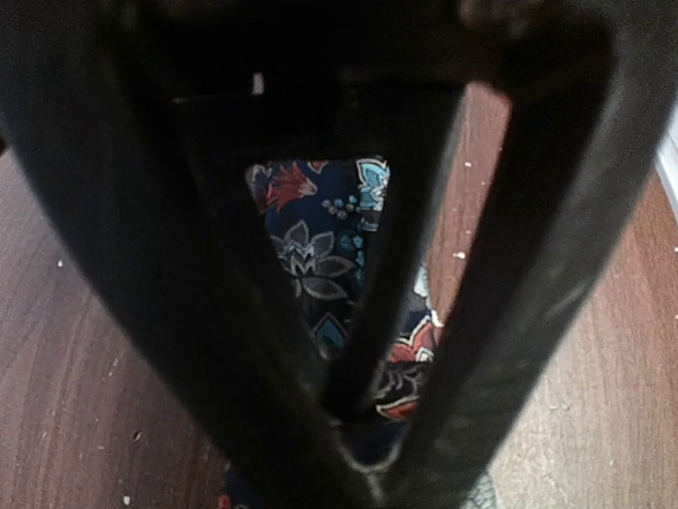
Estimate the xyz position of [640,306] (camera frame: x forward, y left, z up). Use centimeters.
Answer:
(11.0, -10.9, -1.8)

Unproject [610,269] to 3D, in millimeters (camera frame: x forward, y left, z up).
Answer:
(119, -100, -5)

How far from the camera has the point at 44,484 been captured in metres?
0.10

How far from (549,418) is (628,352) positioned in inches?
1.52

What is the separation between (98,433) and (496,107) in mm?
216

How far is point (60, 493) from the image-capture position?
0.10m

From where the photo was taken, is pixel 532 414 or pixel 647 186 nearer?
pixel 532 414

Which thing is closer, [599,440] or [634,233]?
[599,440]

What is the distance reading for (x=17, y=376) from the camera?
12.0 cm

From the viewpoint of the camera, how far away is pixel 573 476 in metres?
0.09

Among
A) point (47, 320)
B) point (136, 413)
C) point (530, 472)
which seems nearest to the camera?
point (530, 472)

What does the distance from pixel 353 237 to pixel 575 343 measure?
0.268 feet

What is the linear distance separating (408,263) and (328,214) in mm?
57

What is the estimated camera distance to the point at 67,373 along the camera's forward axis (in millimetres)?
119

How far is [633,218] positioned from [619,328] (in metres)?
0.05

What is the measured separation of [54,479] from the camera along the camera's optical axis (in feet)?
0.32

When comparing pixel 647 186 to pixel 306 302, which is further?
pixel 647 186

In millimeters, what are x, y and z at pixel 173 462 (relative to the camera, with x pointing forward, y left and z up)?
(101, 52, -64)

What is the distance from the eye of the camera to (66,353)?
124mm

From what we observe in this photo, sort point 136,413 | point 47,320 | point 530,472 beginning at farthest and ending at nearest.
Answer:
point 47,320 → point 136,413 → point 530,472

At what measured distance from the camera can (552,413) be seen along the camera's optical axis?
3.83 inches

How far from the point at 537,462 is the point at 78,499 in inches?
5.86

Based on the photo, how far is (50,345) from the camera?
126 mm
